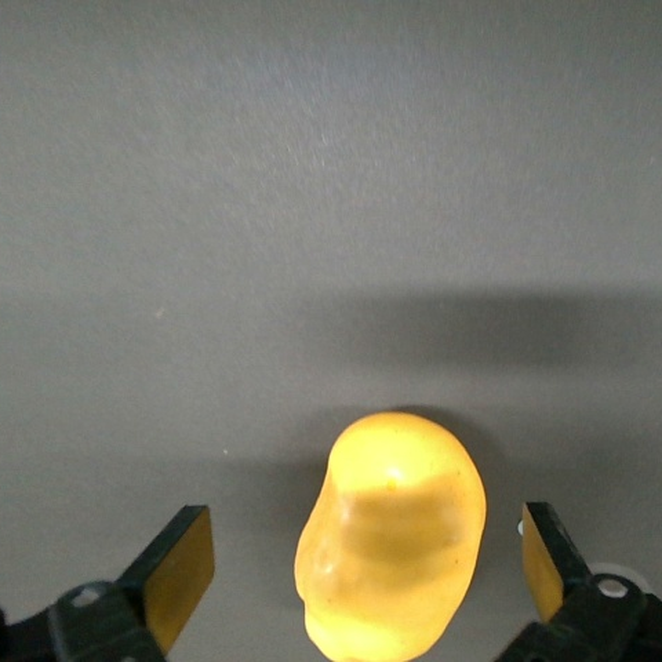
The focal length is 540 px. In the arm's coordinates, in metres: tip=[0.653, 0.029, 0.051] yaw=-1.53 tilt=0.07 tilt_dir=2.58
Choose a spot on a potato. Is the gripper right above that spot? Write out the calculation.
Potato: at (390, 538)
Going straight down, the gripper lands at: (372, 523)
Error right in the image ≈ 0.006 m
Error up in the image ≈ -0.004 m
Image right, in the arm's axes = (cos(yaw), sin(yaw)) = (cos(-1.53), sin(-1.53)) = (0.041, -0.999)
Image up, in the arm's axes = (-sin(yaw), cos(yaw)) = (0.999, 0.041)
Move = error right × image right + error up × image up = 0.006 × (0.041, -0.999) + (-0.004) × (0.999, 0.041) = (-0.004, -0.006) m
Goal = tip + move = (0.653, 0.029) + (-0.004, -0.006) = (0.649, 0.023) m
Length of the move = √((-0.004)² + (-0.006)²) = 0.007 m
Lined up (within 0.02 m)? 0.007 < 0.02, so yes
